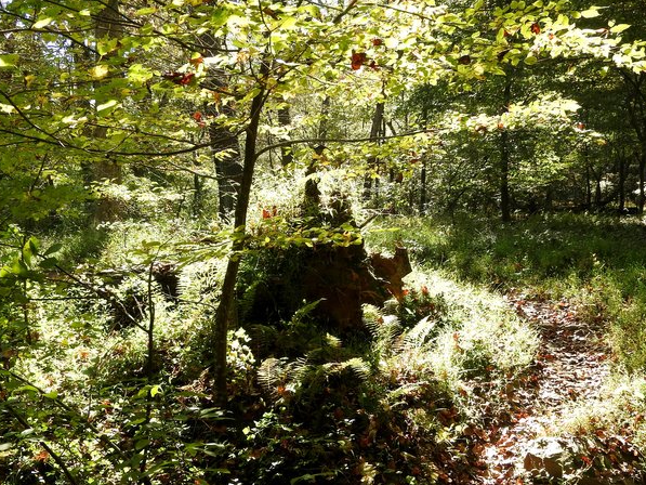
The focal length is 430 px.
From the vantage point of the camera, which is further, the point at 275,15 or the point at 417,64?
the point at 417,64

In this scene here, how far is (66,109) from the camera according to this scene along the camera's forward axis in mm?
3446

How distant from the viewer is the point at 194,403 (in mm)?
4831

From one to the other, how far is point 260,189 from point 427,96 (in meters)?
10.5

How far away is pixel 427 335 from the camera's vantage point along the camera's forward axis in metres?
7.15

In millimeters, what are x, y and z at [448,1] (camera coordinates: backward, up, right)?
(-16304, 8855, 4650)

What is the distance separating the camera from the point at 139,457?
177 centimetres

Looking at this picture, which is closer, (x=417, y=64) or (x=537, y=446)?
(x=417, y=64)

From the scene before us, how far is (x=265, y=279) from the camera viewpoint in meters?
6.64

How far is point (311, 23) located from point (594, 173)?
2489 centimetres

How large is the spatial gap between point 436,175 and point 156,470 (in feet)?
64.8

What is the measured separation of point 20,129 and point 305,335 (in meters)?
4.12

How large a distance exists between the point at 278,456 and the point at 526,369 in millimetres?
4068

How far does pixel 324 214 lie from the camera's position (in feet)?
22.8

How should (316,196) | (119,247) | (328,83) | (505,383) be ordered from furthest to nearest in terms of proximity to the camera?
(119,247)
(316,196)
(505,383)
(328,83)

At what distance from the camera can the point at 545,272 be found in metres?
10.3

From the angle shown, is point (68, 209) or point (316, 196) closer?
point (68, 209)

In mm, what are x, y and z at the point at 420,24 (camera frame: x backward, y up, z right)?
(-3190, 1571, 708)

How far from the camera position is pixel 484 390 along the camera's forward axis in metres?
5.93

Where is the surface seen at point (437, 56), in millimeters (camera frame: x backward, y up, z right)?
(-3318, 1397, 871)

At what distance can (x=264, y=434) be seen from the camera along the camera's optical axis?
4660 mm

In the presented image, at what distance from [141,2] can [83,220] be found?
40.3 ft

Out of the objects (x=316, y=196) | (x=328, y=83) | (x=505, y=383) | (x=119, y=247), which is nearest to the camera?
(x=328, y=83)
